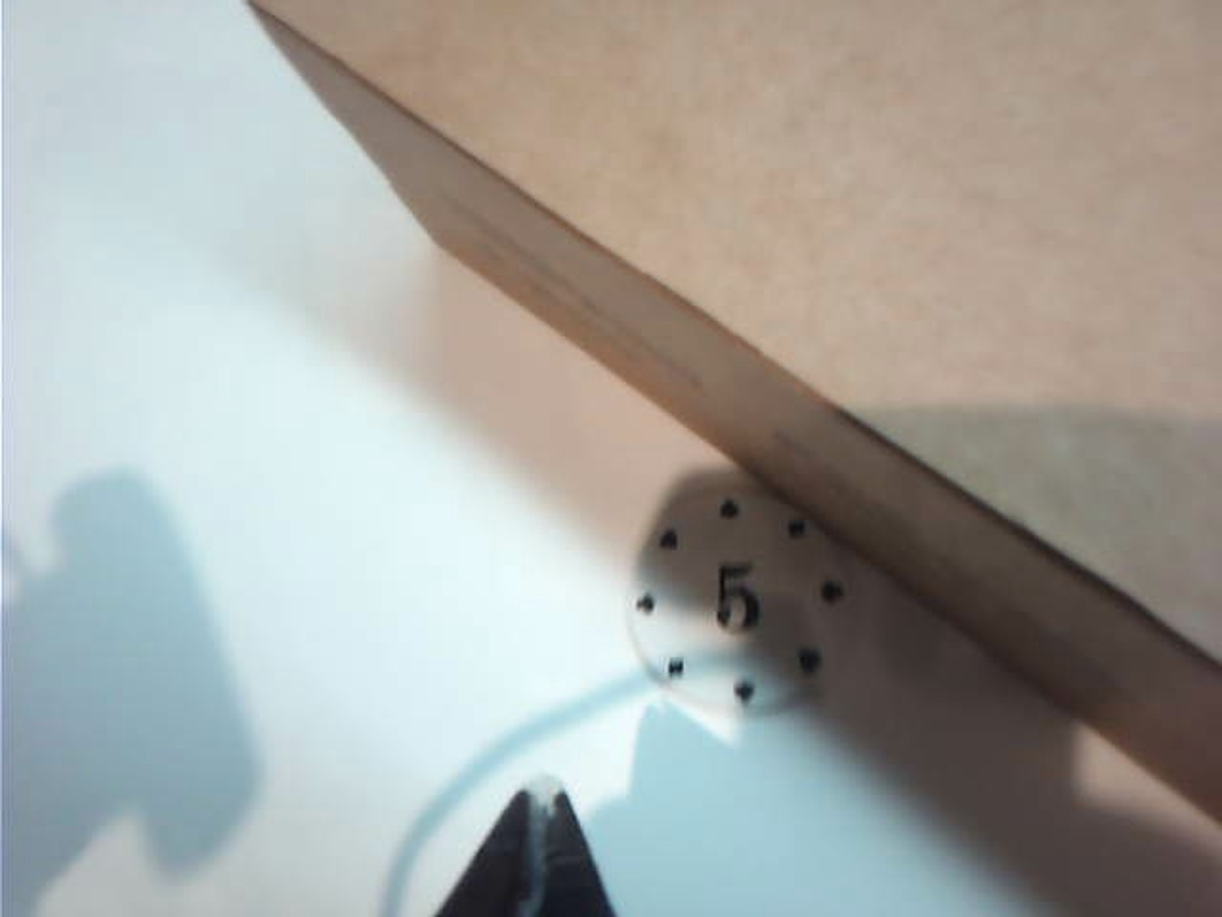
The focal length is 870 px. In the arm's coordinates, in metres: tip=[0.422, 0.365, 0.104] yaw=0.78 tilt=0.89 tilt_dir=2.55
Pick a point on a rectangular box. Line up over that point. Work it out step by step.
Rectangular box: pixel (841, 230)
Where the gripper would land: (652, 776)
Error right in the image ≈ 0.036 m
Error up in the image ≈ 0.057 m
Image right, in the arm's axes = (cos(yaw), sin(yaw)) = (cos(0.78), sin(0.78)) = (0.711, 0.703)
Image up, in the arm's axes = (-sin(yaw), cos(yaw)) = (-0.703, 0.711)
Move = error right · image right + error up · image up = 0.036 · (0.711, 0.703) + 0.057 · (-0.703, 0.711) = (-0.014, 0.066) m
Goal = tip + move = (0.422, 0.365) + (-0.014, 0.066) = (0.408, 0.431) m
Length of the move = √((-0.014)² + 0.066²) = 0.067 m
Lined up to begin with (within 0.02 m)? 0.067 ≥ 0.02, so no
